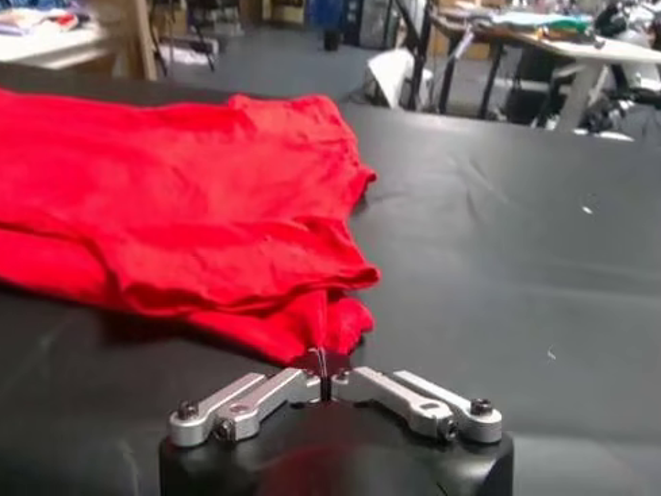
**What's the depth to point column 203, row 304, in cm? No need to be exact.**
24 cm

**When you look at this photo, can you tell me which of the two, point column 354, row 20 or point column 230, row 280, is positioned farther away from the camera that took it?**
point column 354, row 20

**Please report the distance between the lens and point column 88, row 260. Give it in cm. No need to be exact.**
26 cm

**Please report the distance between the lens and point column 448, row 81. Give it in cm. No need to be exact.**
209 cm

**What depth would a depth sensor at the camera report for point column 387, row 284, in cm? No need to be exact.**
30 cm

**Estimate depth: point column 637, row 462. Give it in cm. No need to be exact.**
21 cm

